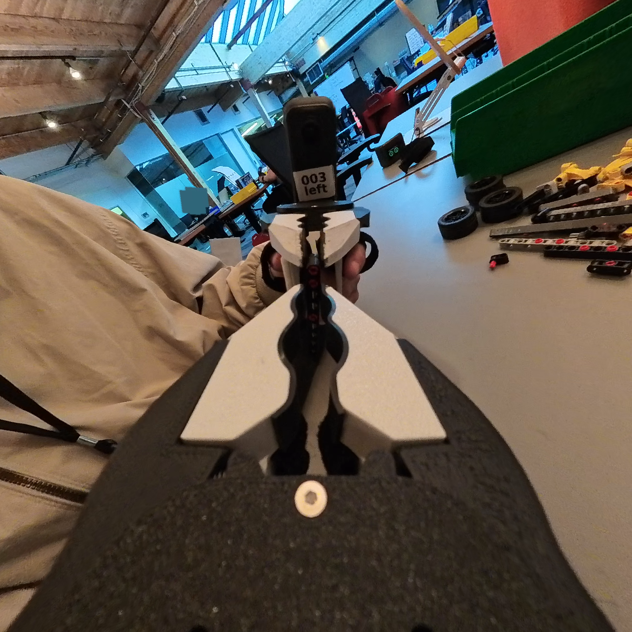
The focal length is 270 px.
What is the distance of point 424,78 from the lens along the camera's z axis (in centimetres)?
243.2

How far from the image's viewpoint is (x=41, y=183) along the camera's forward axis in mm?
4685

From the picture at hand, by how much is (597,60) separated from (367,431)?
47.4 centimetres

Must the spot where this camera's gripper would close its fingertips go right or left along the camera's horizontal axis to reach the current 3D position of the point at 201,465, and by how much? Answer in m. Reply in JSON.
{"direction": "left", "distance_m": 0.024}

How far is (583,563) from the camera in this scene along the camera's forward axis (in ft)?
0.38

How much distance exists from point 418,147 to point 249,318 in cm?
58.8

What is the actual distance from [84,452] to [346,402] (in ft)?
0.95

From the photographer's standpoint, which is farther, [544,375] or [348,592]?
[544,375]

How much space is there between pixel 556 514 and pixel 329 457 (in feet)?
0.44

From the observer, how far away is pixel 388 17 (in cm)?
482.1

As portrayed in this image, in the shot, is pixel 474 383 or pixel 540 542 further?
pixel 474 383

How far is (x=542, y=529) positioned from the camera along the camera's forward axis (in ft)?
0.16

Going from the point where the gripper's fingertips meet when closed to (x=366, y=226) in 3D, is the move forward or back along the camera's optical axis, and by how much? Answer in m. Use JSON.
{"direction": "forward", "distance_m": 0.055}

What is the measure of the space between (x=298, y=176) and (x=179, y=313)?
0.768ft

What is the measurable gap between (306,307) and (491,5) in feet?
3.18

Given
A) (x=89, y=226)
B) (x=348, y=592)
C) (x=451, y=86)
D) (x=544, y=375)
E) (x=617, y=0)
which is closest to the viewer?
(x=348, y=592)

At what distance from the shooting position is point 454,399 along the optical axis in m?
0.07

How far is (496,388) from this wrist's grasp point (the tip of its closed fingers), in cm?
14.6

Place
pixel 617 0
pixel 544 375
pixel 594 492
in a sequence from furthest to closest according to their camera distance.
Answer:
pixel 617 0 > pixel 544 375 > pixel 594 492

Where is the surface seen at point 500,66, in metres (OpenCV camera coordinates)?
(0.707, -0.955, 1.015)

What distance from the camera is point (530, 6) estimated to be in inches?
19.46

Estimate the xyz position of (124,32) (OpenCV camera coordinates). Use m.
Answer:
(-2.722, -4.021, 3.764)

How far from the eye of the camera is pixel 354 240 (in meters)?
0.17

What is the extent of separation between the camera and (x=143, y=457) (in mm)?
60

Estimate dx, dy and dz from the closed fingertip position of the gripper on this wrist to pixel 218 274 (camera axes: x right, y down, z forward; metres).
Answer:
(-0.151, -0.049, 0.259)

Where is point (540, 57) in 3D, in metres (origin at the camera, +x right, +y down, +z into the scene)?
(0.361, -0.416, 0.427)

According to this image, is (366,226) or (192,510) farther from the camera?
(366,226)
